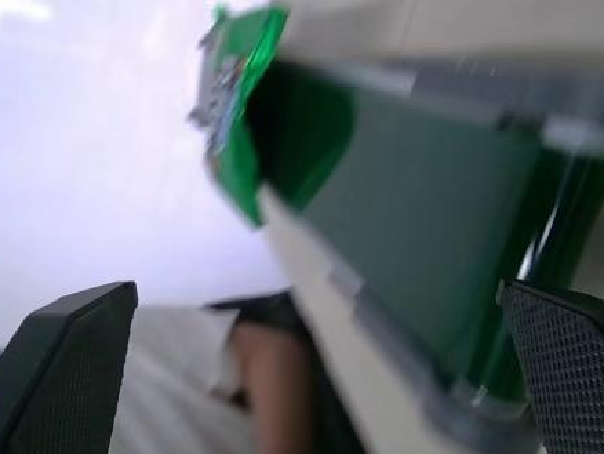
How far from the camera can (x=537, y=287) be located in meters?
0.096

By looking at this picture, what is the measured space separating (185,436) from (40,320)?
0.594 m

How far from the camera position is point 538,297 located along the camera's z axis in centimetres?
9.3

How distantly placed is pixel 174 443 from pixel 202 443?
32mm

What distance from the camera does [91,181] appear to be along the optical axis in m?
0.847

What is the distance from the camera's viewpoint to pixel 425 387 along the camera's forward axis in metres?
0.172

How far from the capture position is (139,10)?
29.08 inches

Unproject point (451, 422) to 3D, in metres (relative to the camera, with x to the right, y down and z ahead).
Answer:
(0.044, 0.058, 0.161)

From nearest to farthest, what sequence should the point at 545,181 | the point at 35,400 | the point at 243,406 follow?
the point at 35,400, the point at 545,181, the point at 243,406

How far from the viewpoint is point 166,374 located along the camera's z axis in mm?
683

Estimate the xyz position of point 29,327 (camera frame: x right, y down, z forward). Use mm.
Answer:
(-38, 14, 73)

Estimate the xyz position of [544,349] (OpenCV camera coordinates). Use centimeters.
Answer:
(3.9, 2.0, 9.0)

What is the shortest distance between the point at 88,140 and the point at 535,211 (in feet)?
2.559

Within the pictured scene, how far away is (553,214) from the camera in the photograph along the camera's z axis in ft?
0.473

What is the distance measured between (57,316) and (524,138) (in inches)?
4.94

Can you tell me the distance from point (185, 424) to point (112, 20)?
54.4 cm

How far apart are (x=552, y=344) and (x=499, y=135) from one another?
84 millimetres

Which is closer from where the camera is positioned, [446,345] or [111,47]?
[446,345]

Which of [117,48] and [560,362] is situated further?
[117,48]

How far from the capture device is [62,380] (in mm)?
67

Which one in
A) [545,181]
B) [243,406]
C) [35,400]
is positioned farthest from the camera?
[243,406]

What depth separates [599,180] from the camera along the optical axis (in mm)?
143

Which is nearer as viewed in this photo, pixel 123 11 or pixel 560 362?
pixel 560 362
